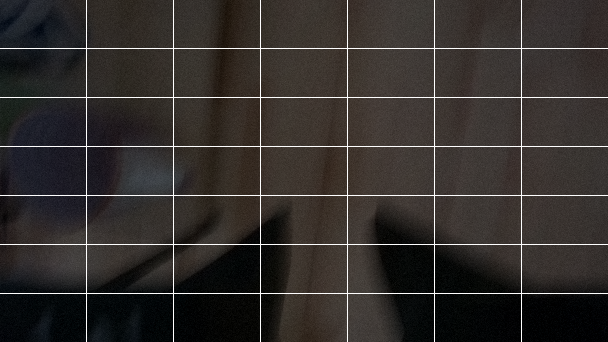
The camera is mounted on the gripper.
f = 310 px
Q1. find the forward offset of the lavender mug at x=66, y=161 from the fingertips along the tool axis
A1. 5.3 inches

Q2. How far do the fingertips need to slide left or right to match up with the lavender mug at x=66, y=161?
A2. 7.9 inches left

